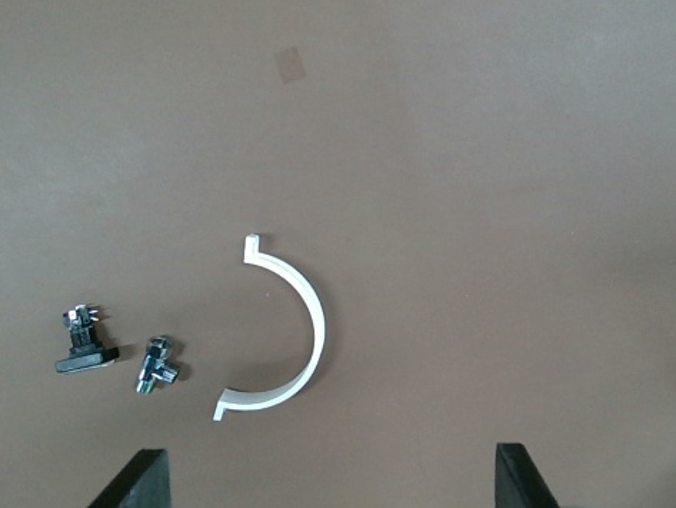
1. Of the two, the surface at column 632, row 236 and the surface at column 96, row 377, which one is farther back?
the surface at column 96, row 377
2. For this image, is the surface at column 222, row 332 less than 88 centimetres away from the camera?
yes
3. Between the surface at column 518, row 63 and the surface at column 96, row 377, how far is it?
53.4 centimetres
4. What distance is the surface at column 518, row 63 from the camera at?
50.6 centimetres
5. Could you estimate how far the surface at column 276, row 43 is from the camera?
52.7 centimetres
